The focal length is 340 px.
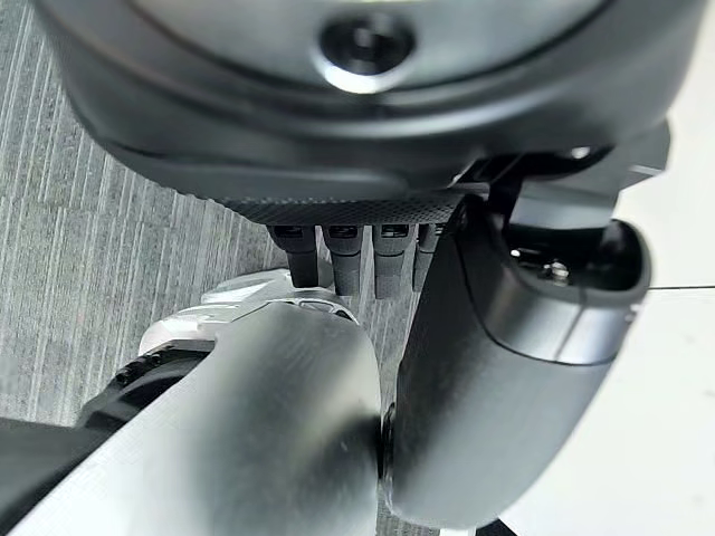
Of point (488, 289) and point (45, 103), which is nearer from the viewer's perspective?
point (488, 289)

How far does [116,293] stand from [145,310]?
0.181 ft

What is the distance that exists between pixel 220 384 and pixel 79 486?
1.35 inches

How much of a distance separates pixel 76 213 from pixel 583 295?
2.494 ft

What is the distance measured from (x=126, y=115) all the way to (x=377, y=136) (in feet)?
0.122

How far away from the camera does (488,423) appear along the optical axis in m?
0.065

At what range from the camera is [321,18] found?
0.135 feet

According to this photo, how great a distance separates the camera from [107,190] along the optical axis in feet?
1.919

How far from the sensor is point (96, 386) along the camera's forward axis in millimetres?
598

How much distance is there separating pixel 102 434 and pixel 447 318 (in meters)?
0.074

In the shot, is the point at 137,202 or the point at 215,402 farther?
the point at 137,202

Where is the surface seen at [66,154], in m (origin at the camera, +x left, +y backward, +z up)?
(0.517, -0.566, 0.213)

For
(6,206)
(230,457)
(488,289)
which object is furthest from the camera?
(6,206)

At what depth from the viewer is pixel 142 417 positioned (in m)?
0.076

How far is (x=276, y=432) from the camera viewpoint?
0.283 feet

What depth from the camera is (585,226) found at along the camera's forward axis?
0.184 feet

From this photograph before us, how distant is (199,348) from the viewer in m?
0.137

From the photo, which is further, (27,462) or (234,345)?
(234,345)

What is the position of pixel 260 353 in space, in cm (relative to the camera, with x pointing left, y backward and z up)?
(3.5, -10.4, -2.2)

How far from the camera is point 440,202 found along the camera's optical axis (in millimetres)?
85

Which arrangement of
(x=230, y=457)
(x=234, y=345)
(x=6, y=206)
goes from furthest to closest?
(x=6, y=206)
(x=234, y=345)
(x=230, y=457)

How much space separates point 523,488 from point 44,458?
0.324 feet

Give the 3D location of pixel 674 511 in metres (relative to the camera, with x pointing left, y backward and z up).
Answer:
(-0.326, -0.363, -0.251)
